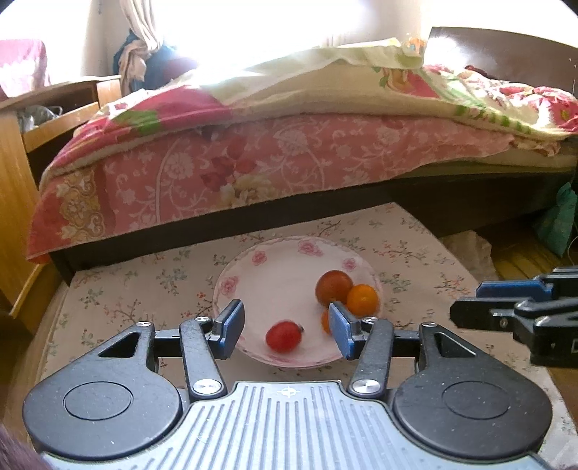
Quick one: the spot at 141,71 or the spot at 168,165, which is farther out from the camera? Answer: The spot at 141,71.
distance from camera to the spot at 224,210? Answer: Approximately 0.380m.
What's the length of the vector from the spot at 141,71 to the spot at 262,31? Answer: Approximately 1.178m.
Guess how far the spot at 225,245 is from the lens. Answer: Approximately 0.394m.
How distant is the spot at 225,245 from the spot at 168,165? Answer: Approximately 0.144m.
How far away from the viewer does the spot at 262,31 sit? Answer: Approximately 1.935m.
